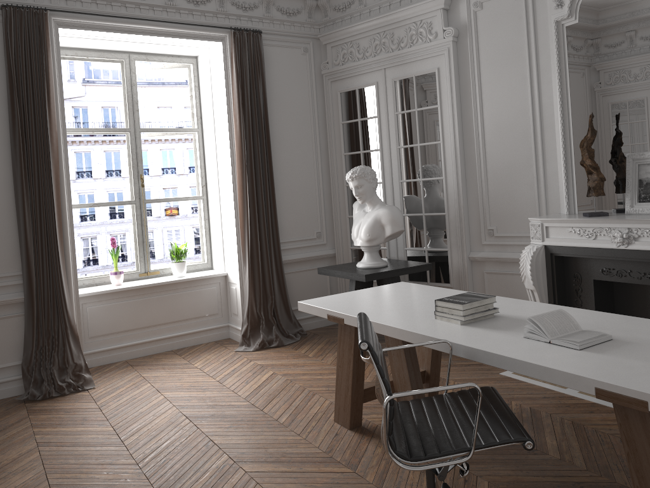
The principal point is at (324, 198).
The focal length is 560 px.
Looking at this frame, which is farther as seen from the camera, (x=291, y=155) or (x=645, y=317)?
(x=291, y=155)

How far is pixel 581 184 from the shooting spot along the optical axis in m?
4.35

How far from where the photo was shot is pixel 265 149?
570cm

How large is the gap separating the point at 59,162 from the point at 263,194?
185 centimetres

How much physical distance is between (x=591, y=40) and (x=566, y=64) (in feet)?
0.83

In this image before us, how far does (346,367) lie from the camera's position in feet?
11.2

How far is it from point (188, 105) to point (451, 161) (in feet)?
16.7

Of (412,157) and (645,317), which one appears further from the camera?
(412,157)

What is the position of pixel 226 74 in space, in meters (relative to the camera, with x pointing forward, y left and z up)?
(5.56, 0.98, 1.23)

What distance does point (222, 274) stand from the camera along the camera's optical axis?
581cm

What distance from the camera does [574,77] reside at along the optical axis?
4336mm

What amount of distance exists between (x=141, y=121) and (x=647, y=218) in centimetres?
711

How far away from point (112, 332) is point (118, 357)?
0.79ft

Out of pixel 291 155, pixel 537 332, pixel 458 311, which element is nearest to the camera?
pixel 537 332

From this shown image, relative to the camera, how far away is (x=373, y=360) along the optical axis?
199cm

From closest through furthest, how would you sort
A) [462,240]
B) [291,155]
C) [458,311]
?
[458,311] → [462,240] → [291,155]

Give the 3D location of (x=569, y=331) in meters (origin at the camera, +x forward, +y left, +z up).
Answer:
(2.46, -1.07, -0.58)

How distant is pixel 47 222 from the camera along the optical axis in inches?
181

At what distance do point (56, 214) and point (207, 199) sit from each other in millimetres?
1794

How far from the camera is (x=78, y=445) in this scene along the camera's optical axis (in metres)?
3.48

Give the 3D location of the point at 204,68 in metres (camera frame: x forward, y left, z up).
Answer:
(5.97, 1.29, 1.38)

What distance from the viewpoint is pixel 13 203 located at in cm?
456

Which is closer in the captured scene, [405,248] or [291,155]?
[405,248]
